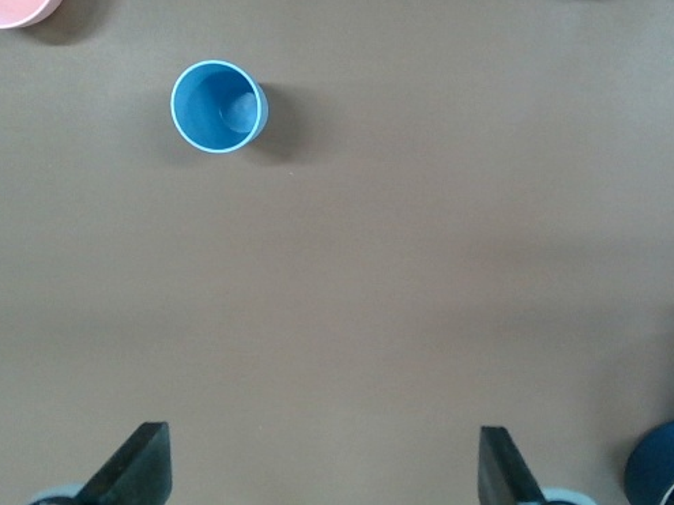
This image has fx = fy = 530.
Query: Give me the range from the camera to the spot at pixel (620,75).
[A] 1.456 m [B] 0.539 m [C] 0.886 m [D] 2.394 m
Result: B
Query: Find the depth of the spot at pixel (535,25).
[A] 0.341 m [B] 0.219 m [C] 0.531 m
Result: C
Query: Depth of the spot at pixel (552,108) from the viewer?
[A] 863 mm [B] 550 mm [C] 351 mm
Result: B
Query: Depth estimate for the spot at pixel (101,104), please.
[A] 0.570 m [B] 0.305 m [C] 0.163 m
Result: A
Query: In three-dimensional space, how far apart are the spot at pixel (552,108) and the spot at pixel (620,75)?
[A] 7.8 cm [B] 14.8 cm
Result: A
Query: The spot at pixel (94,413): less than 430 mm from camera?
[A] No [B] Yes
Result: A
